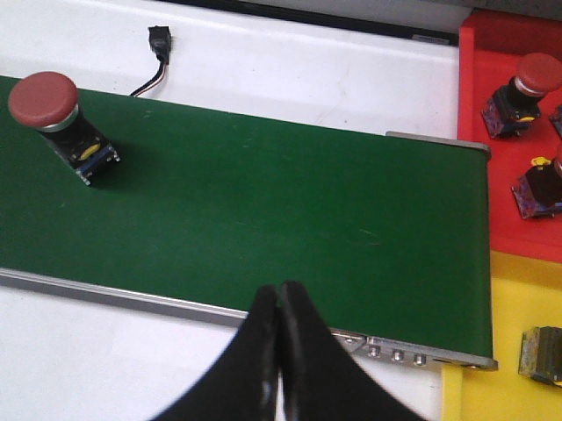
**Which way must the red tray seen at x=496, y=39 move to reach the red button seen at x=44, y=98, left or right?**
Left.

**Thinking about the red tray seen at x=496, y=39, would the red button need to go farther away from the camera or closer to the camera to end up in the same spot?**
Farther.

